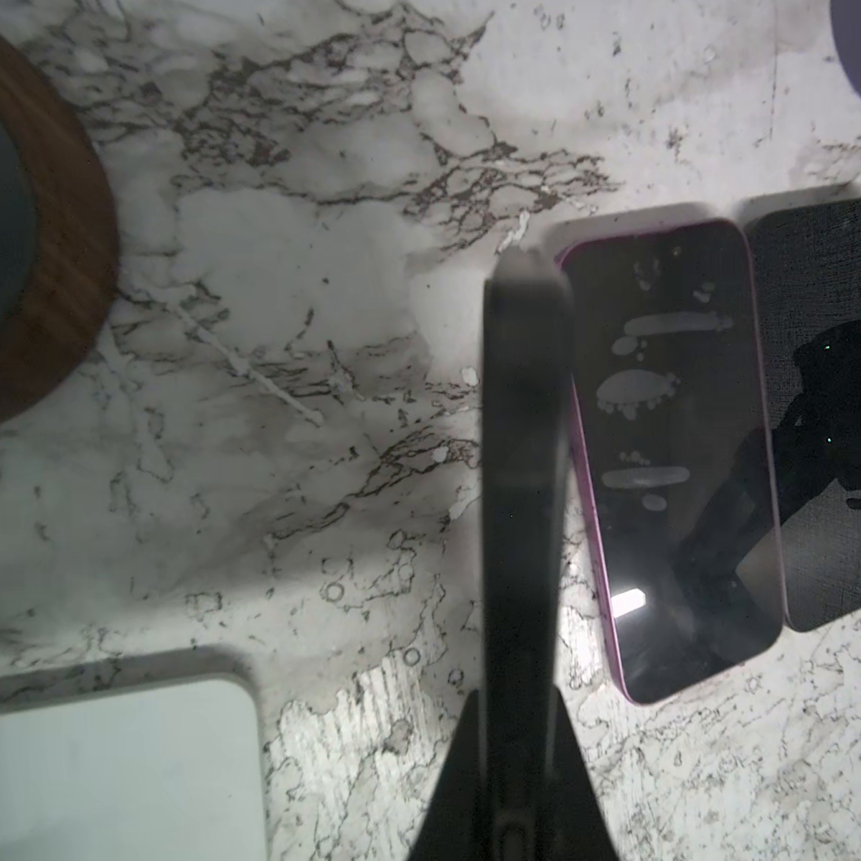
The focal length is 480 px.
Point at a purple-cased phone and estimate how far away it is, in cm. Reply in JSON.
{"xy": [667, 440], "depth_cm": 15.9}
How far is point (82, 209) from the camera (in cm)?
10.9
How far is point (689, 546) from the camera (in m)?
0.166
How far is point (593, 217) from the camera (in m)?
0.155
